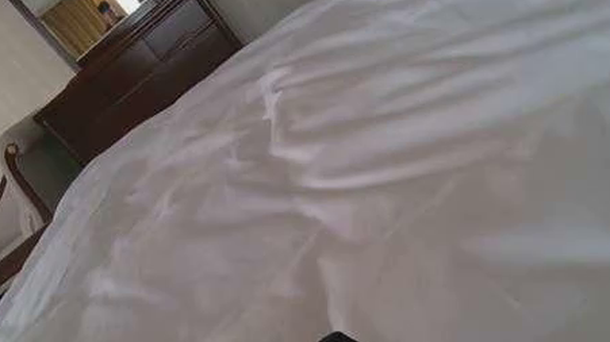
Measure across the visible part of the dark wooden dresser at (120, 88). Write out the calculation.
True span ~ 113.1 cm
Edges: (60, 138), (216, 12)
Span in the image = sqrt((216 - 60)**2 + (138 - 12)**2) = 201 px
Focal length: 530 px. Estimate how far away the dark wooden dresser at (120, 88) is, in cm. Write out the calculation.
Distance from the camera = focal length * true span / span in the image = 530 * 113.1 / 201 = 298.2 cm
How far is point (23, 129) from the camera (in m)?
2.81
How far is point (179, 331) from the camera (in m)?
0.46
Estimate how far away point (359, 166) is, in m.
0.46
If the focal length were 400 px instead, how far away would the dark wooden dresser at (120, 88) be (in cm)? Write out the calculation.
Distance from the camera = focal length * true span / span in the image = 400 * 113.1 / 201 = 225.1 cm
